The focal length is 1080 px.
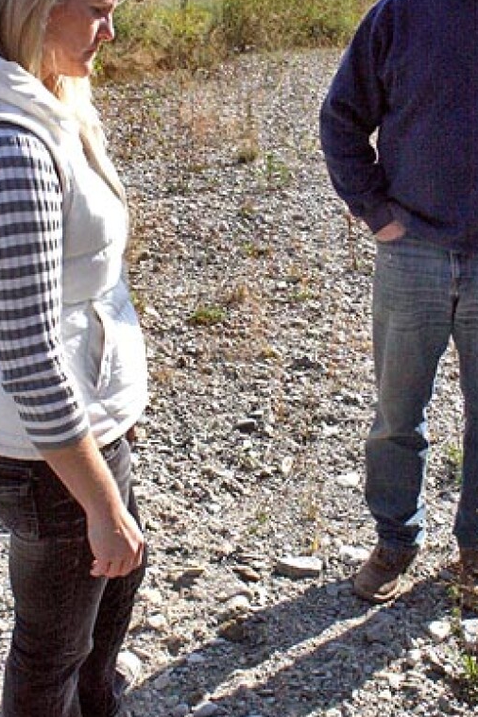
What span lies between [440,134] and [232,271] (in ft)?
11.8

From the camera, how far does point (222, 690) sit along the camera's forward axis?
9.76 ft

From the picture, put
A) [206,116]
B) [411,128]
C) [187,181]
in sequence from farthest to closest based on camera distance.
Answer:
[206,116]
[187,181]
[411,128]

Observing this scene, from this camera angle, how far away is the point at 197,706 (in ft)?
9.53

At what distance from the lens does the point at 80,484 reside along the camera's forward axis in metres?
1.85

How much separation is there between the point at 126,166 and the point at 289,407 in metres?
4.36

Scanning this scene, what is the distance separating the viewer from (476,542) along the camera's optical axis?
328cm

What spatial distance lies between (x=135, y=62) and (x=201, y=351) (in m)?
7.83

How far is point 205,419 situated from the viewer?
461 cm

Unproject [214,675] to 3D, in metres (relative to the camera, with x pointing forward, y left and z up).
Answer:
(3.03, 0.07, -0.88)

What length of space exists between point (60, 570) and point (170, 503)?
1902 millimetres

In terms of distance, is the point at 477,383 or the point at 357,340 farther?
the point at 357,340

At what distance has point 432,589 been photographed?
11.2 ft

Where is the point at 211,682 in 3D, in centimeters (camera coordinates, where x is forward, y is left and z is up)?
(300, 8, -89)

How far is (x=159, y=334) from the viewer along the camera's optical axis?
5509 mm

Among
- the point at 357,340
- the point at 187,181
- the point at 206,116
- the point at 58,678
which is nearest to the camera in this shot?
the point at 58,678

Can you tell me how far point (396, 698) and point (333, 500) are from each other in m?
1.11

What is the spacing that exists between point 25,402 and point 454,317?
62.4 inches

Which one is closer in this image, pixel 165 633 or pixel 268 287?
pixel 165 633

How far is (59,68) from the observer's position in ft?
6.35

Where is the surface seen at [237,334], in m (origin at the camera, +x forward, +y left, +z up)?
(5.49, 0.01, 0.12)

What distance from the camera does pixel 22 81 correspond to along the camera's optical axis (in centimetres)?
175

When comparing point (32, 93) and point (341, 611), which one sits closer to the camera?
point (32, 93)
